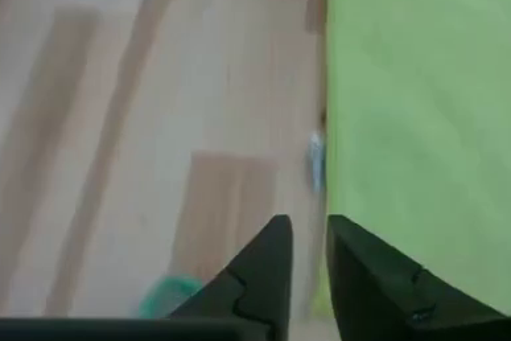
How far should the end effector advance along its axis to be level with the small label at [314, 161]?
81 mm.
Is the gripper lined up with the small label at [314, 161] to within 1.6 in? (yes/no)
Yes
